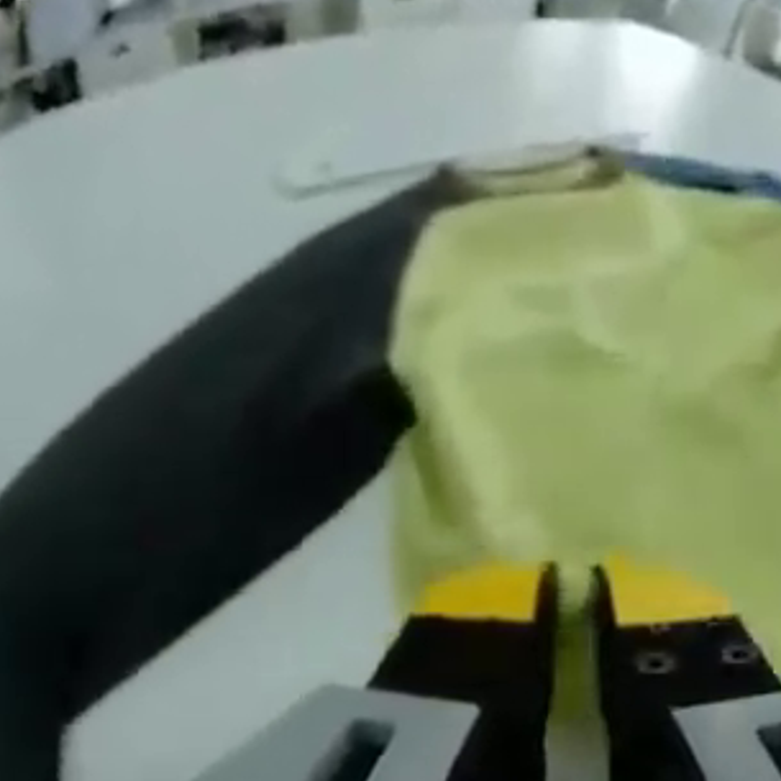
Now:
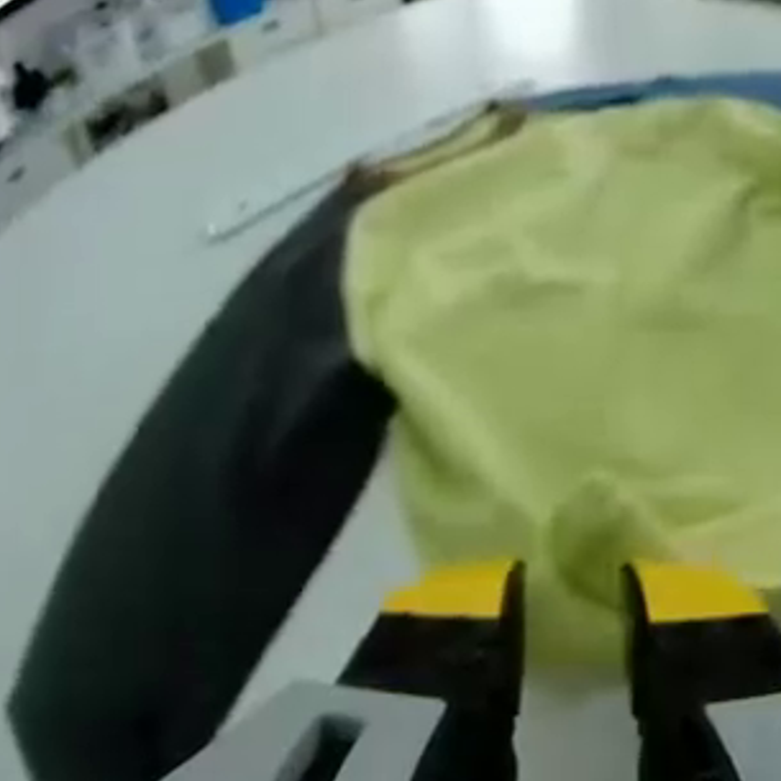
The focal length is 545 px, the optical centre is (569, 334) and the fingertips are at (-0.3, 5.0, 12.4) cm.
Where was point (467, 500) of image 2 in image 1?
[458, 540]
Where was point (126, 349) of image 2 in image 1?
[171, 269]
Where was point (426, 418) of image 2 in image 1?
[445, 446]
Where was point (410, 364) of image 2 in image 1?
[446, 387]
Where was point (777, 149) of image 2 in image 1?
out of view
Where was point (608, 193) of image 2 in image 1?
[678, 276]
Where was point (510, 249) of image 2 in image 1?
[572, 303]
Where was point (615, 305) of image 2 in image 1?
[654, 391]
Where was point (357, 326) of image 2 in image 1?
[400, 331]
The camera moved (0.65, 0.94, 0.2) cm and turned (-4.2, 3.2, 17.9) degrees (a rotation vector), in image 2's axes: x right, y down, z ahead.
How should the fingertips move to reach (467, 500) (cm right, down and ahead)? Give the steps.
Same point in image 1: (458, 540)
Lens distortion: too large to triangulate
Estimated depth: about 14.9 cm
Right of the camera: about -2.9 cm
Down from the camera: about 4.7 cm
From the fingertips = (right, down, depth) - fingertips = (-2.9, 4.7, 14.9) - (-0.3, 5.0, 12.4) = (-2.6, -0.3, 2.5) cm
Is that point where the fingertips would close? no
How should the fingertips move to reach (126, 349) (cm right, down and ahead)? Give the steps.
Same point in image 1: (171, 269)
Lens distortion: too large to triangulate
Estimated depth: about 23.0 cm
Right of the camera: about -24.8 cm
Down from the camera: about 0.8 cm
From the fingertips = (right, down, depth) - fingertips = (-24.8, 0.8, 23.0) - (-0.3, 5.0, 12.4) = (-24.5, -4.2, 10.6) cm
Is that point where the fingertips would close? no
